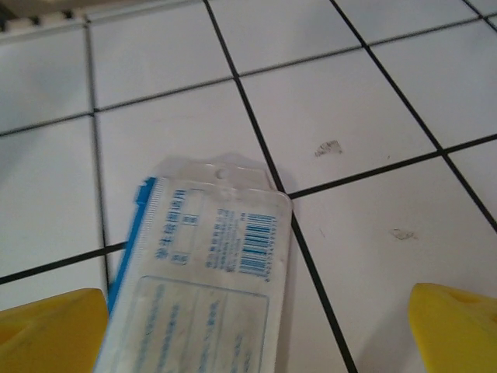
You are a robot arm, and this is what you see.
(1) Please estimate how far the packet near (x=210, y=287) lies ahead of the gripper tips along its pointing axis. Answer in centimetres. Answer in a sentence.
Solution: It's 5 centimeters.
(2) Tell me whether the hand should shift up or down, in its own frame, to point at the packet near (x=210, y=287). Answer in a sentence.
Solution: It's down.
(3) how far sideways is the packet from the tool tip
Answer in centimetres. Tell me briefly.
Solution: Around 2 centimeters left.
